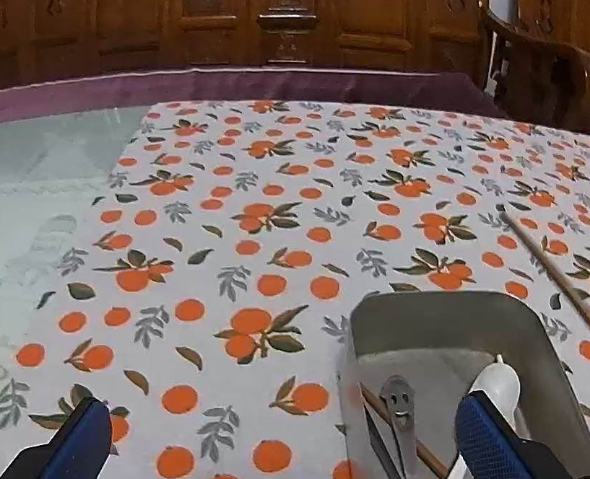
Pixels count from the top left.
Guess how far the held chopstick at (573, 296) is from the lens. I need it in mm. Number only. 332
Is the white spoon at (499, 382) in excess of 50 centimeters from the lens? no
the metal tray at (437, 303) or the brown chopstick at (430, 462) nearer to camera brown chopstick
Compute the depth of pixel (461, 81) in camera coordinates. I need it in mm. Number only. 1132
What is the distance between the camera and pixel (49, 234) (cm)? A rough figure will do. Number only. 37
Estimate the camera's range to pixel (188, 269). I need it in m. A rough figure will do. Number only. 0.34
